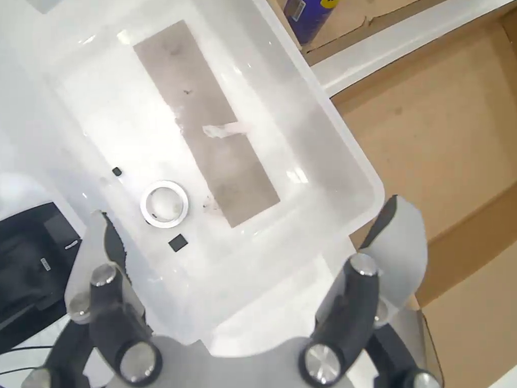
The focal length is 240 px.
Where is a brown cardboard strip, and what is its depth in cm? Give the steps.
Position in the image: (228, 162)
Edge pixels: (158, 33), (256, 214)
Apparent size = √((256 - 158)² + (214 - 33)²) = 206 px
Real size ≈ 21.4 cm
Depth = focal length · real size / apparent size = 240 · 21.4 / 206 = 24.9 cm
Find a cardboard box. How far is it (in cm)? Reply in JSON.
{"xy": [457, 125], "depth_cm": 27.3}
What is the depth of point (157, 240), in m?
0.261
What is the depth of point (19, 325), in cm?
66.1
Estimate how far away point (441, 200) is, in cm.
27.9
